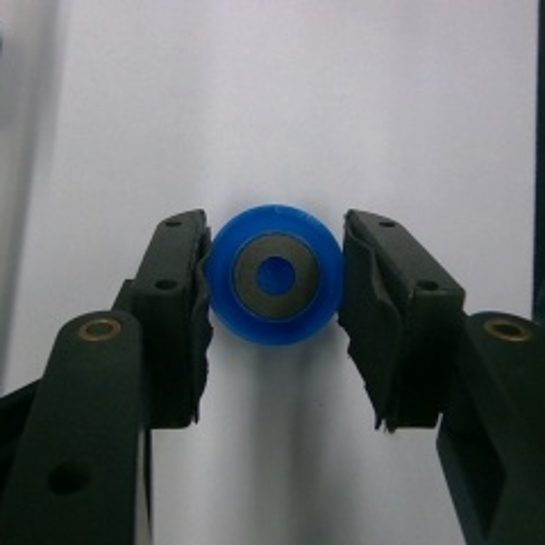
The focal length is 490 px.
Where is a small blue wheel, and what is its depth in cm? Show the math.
Location: (273, 269)
Opposite edges: (274, 205), (274, 344)
Size in pixels = 344 - 205 = 139 px
Real size ~ 2.7 cm
Distance = focal length * real size / size in pixels = 490 * 2.7 / 139 = 9.5 cm
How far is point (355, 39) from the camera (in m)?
0.123
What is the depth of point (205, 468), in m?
0.111
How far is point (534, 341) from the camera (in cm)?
7.0
